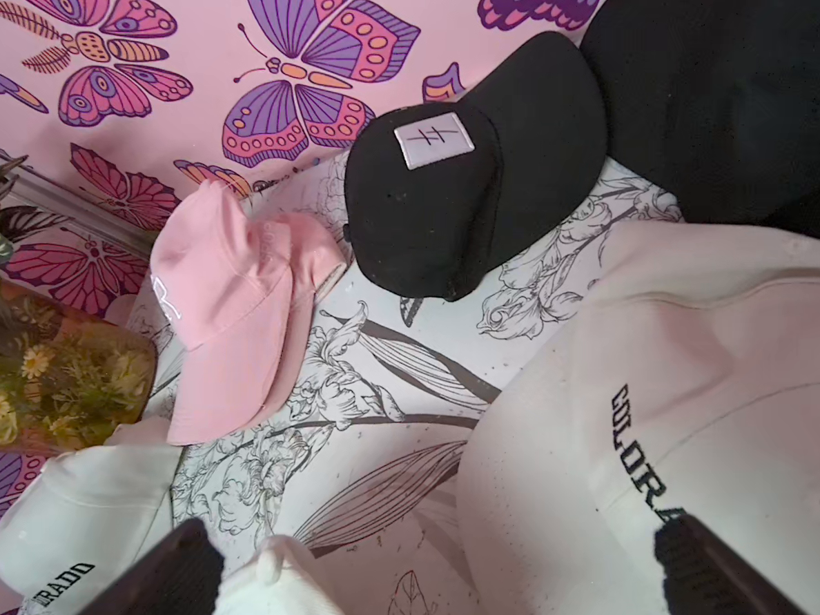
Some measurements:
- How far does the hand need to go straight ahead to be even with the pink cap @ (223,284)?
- 27.7 cm
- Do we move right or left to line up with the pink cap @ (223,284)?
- Left
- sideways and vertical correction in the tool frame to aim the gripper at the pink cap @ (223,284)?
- 17.7 cm to the left; 8.5 cm down
